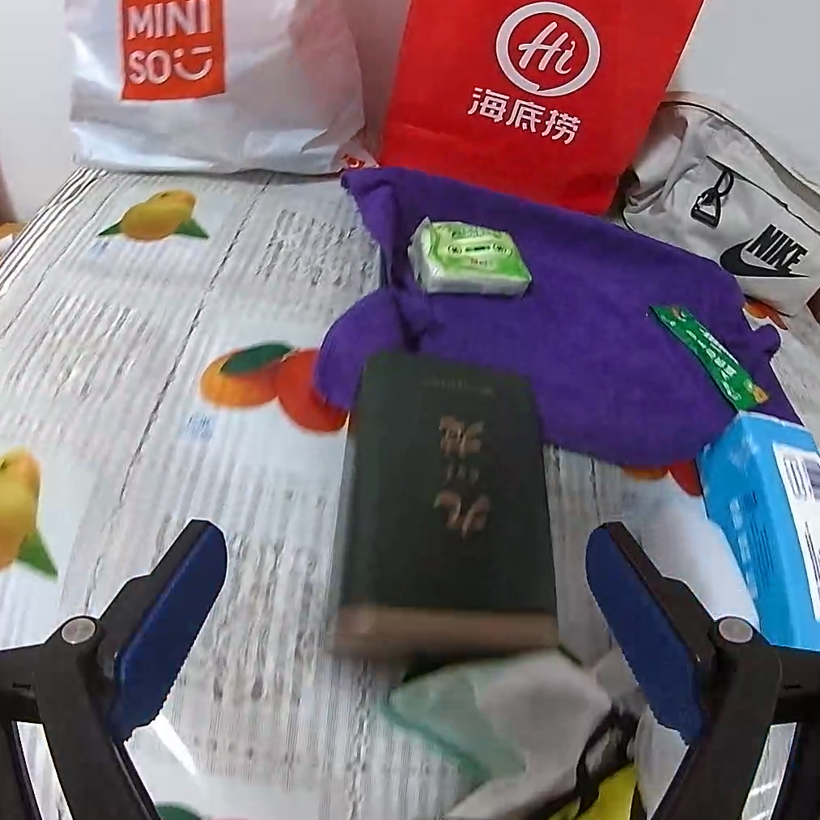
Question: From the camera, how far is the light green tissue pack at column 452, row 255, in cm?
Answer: Approximately 32.3 centimetres

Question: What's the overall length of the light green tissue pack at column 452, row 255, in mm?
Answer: Approximately 80 millimetres

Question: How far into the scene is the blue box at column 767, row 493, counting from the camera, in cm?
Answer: Approximately 22.6 centimetres

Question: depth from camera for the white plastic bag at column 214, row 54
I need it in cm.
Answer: Approximately 25.5 centimetres

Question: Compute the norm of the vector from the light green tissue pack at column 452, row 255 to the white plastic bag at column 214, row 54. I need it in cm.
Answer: Approximately 21.7 centimetres

